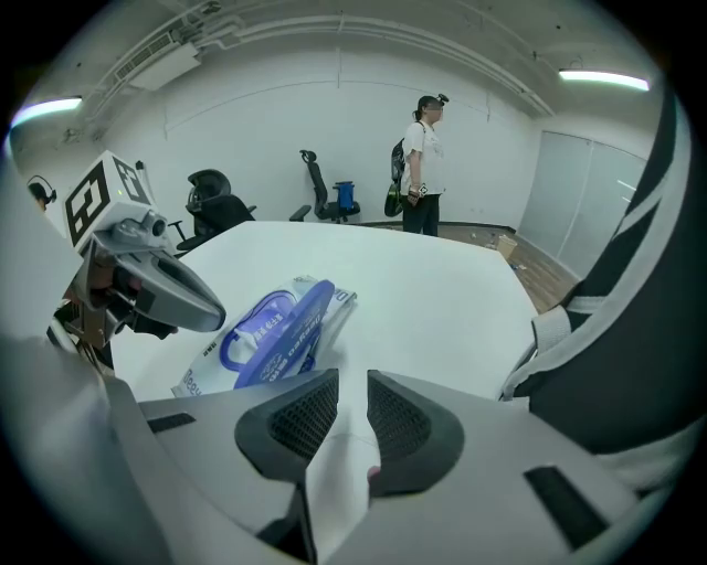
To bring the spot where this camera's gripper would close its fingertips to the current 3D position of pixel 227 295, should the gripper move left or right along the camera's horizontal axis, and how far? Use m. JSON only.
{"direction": "left", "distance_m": 0.215}

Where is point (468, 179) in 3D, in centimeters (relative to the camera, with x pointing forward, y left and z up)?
(233.4, -207.8, 196.0)

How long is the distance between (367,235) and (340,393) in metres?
0.365

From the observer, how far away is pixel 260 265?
322 mm

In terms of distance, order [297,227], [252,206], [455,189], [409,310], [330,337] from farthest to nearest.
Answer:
1. [455,189]
2. [252,206]
3. [297,227]
4. [409,310]
5. [330,337]

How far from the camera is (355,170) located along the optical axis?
2.098m

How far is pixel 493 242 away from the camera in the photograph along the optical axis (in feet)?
7.791

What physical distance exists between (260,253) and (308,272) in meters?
0.170

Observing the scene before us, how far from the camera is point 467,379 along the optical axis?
5.44 inches

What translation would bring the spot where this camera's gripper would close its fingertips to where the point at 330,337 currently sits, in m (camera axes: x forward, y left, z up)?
(0.079, 0.019, -0.004)

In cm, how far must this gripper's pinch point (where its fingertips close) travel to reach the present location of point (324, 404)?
2.8

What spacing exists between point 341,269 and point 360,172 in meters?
2.455

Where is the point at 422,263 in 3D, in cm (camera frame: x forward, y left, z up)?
(31.1, -13.5, 4.8)

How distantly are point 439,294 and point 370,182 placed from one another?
8.344 feet

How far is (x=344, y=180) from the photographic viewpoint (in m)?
2.162

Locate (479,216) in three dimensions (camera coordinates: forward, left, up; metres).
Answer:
(2.802, -2.607, 1.468)

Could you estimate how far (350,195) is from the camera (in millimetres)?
1764

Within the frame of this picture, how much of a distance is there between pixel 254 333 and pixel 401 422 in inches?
6.17

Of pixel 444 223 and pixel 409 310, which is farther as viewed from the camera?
pixel 444 223

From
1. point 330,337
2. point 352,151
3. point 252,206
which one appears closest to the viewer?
point 330,337

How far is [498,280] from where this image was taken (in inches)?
10.42

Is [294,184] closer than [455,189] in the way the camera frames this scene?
Yes

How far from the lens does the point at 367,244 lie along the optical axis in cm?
37.7

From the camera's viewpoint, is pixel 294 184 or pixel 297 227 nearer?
pixel 297 227

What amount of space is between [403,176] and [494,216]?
3057 mm

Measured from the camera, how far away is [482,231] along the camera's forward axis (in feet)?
9.166

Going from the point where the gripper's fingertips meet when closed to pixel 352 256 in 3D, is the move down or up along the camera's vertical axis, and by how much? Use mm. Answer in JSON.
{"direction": "up", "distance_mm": 116}
